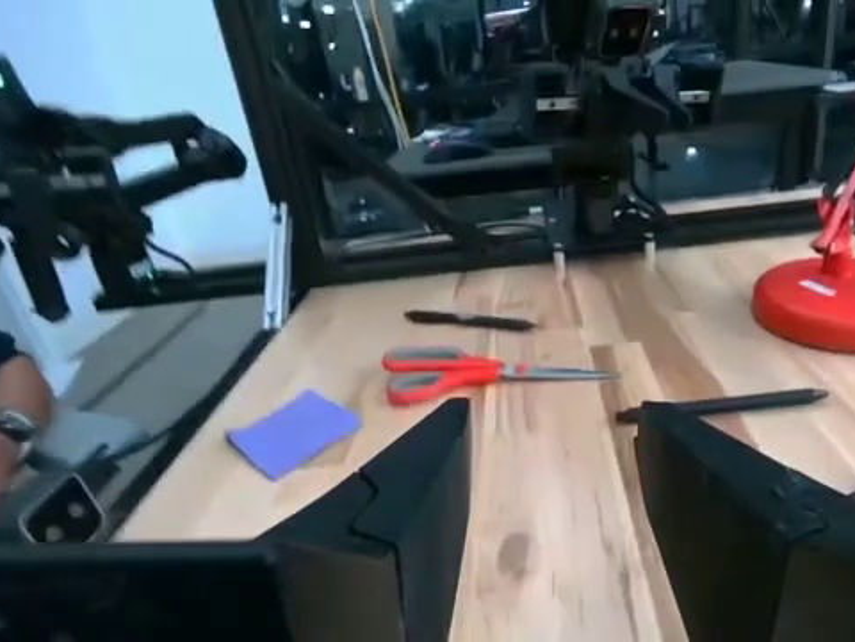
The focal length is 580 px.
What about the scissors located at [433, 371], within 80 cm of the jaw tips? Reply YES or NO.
YES.
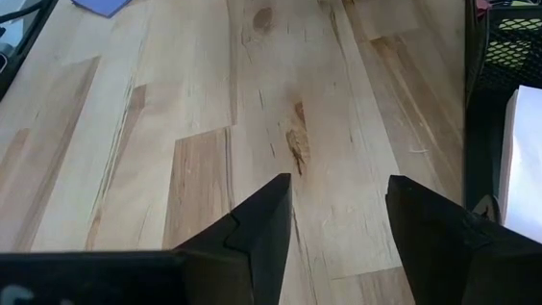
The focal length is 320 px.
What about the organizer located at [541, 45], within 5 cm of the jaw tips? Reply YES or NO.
NO.
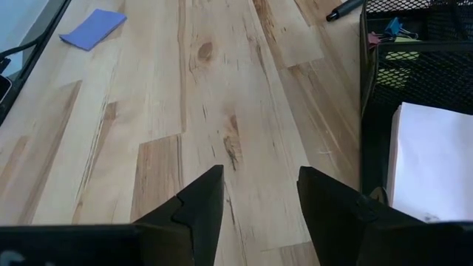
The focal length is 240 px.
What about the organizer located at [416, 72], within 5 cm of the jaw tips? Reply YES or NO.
NO.
